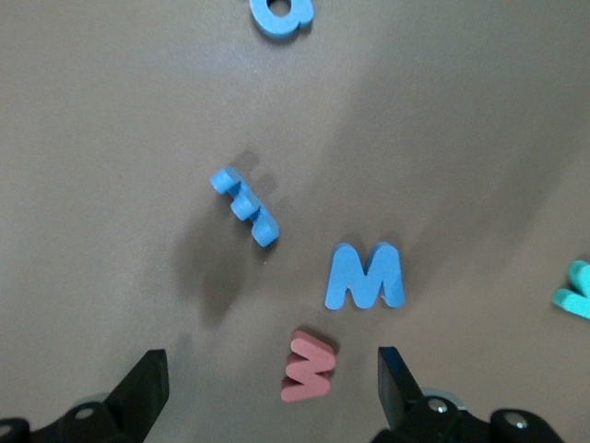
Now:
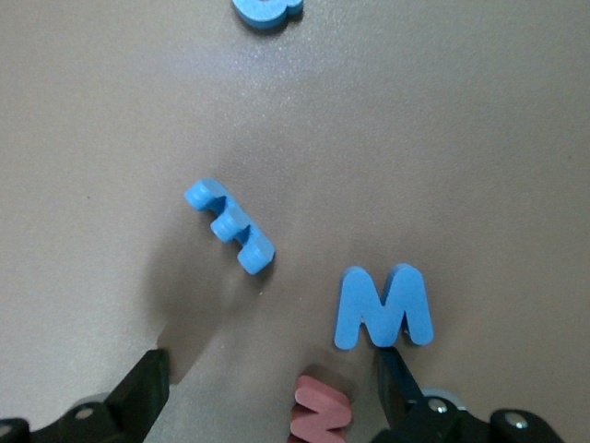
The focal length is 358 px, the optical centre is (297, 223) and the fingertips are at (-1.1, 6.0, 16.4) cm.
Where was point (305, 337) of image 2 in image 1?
[301, 298]
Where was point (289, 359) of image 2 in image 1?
[286, 316]
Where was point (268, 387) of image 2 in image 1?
[269, 338]
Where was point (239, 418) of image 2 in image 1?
[243, 364]
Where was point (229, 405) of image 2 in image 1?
[235, 354]
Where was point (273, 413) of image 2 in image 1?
[271, 360]
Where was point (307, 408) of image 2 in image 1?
[300, 355]
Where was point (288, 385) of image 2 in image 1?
[285, 336]
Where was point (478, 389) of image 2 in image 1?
[438, 344]
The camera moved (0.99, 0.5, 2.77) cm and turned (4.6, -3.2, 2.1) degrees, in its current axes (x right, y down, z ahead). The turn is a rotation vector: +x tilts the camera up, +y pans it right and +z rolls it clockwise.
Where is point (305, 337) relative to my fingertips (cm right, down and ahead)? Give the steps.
In image 1: (301, 298)
Lens distortion: small
Corrected for the turn = (301, 298) rotated by (-4.6, 3.2, -2.1) degrees = (325, 328)
Disparity in x = 325 − 305 = 20 px
Pixels from centre = 325 − 297 = 28 px
Depth = (focal length × move right − pixels from centre × move ahead) / disparity = (358 × 0.99 − 28 × 2.77) / 20 = (354.42 − 77.56) / 20 = 276.86 / 20 = 13.8 cm
Right of the camera = (x − centre x) × depth / focal length = (305 − 297) × 13.8 / 358 = 0.3 cm
Down from the camera = (y − centre y) × depth / focal length = (337 − 223) × 13.8 / 358 = 4.4 cm
From the fingertips = (right, down, depth) − fingertips = (0.3, 4.4, 13.8) − (-1.1, 6.0, 16.4) = (1.4, -1.6, -2.6) cm
If I closed now, would that point be between the fingertips? no
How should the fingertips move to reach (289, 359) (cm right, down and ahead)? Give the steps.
In image 1: (286, 316)
Lens distortion: small
Corrected for the turn = (286, 316) rotated by (-4.6, 3.2, -2.1) degrees = (310, 347)
Disparity in x = 310 − 289 = 21 px
Pixels from centre = 310 − 297 = 13 px
Depth = (focal length × move right − pixels from centre × move ahead) / disparity = (358 × 0.99 − 13 × 2.77) / 21 = (354.42 − 36.01) / 21 = 318.41 / 21 = 15.2 cm
Right of the camera = (x − centre x) × depth / focal length = (289 − 297) × 15.2 / 358 = -0.3 cm
Down from the camera = (y − centre y) × depth / focal length = (359 − 223) × 15.2 / 358 = 5.8 cm
From the fingertips = (right, down, depth) − fingertips = (-0.3, 5.8, 15.2) − (-1.1, 6.0, 16.4) = (0.8, -0.2, -1.2) cm
If I closed now, would that point be between the fingertips? yes
